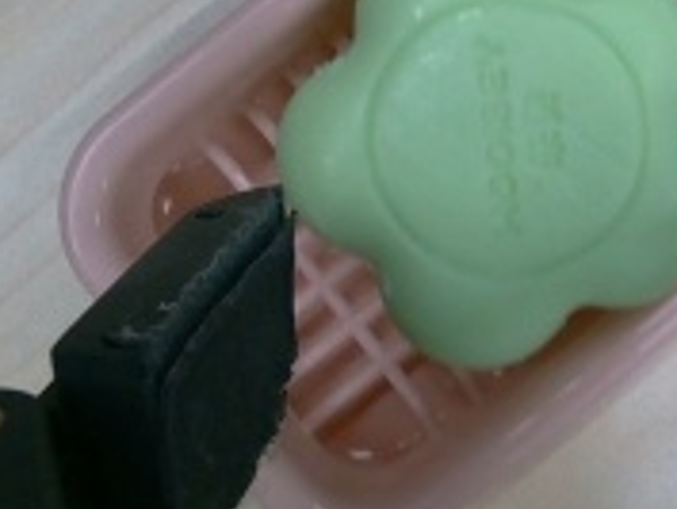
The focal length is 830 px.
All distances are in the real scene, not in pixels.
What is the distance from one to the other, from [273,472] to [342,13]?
0.250ft

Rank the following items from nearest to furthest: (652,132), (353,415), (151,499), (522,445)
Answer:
1. (151,499)
2. (652,132)
3. (522,445)
4. (353,415)

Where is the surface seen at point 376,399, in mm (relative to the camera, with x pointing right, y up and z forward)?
(8, -26, 153)

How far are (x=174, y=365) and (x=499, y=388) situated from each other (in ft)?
0.255

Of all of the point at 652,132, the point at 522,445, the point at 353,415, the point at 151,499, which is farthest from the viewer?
the point at 353,415

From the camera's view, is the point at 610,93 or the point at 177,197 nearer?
the point at 610,93

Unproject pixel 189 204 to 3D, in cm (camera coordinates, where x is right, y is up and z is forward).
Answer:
(-2.6, 0.9, 16.0)

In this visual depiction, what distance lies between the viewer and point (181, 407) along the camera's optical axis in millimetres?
73

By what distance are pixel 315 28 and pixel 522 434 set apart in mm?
75

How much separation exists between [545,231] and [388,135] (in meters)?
0.025

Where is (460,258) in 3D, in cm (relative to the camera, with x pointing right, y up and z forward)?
(1.7, -0.1, 11.3)

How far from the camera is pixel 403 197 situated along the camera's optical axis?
0.115 metres

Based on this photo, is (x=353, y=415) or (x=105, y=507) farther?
(x=353, y=415)

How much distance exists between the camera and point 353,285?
15.3 cm

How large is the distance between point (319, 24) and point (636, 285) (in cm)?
6.9

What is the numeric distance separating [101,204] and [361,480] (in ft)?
0.203

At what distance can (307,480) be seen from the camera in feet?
0.459

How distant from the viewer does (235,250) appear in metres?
0.085

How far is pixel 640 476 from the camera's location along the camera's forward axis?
0.161m

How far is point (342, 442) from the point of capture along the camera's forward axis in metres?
0.152

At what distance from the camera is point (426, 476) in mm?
137

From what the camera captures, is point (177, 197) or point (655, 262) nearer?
point (655, 262)

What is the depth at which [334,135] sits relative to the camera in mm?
117
